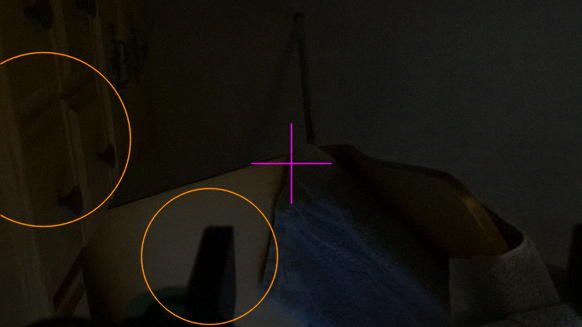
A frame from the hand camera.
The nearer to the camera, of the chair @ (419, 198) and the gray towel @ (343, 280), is the chair.
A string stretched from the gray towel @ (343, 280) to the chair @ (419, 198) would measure 28.0 centimeters.
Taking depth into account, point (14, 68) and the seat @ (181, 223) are 41.7 centimeters apart.
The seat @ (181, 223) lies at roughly 89.8 centimeters from the camera.
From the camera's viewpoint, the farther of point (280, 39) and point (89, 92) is point (280, 39).
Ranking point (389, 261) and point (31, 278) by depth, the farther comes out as point (389, 261).
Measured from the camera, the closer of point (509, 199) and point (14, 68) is point (14, 68).
